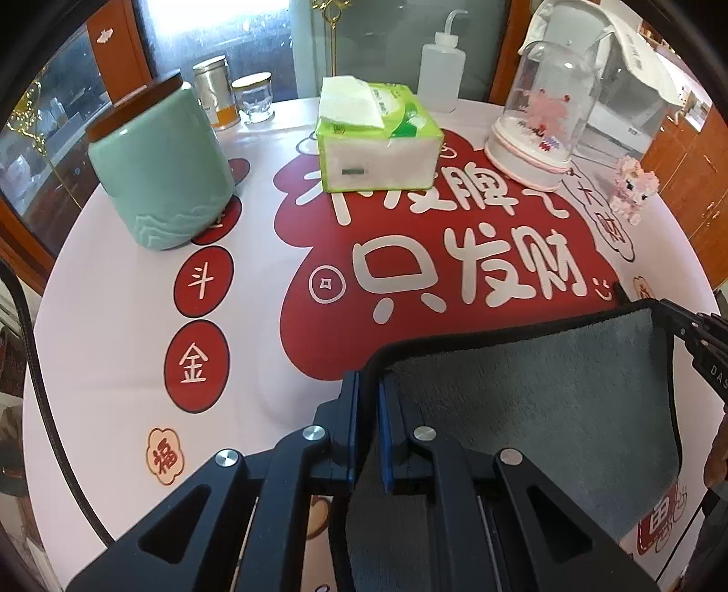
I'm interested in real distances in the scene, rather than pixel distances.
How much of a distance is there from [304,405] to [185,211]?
0.567ft

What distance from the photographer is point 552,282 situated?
0.20 meters

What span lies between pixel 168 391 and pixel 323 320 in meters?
0.12

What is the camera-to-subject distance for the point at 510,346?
0.16 metres

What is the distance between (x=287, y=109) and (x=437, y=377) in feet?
1.32

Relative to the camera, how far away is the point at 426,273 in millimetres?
195

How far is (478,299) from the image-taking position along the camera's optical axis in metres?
0.19

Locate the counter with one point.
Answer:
[114,319]

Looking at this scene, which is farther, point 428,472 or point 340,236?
point 340,236

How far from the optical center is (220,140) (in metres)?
0.29

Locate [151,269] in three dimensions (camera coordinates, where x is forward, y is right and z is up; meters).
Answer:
(0.196, -0.187, 0.035)

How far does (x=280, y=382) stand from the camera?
0.16m

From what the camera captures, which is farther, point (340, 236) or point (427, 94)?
point (427, 94)

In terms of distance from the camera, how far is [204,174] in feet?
0.58

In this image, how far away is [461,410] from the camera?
14.0 cm

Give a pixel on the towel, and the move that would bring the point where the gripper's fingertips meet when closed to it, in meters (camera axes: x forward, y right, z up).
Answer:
[546, 401], offset (0.012, 0.117, -0.024)

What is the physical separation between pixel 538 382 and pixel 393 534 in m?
0.12

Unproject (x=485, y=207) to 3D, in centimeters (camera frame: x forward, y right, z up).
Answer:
(23.0, 11.5, 9.3)

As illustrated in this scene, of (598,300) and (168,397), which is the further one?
(598,300)
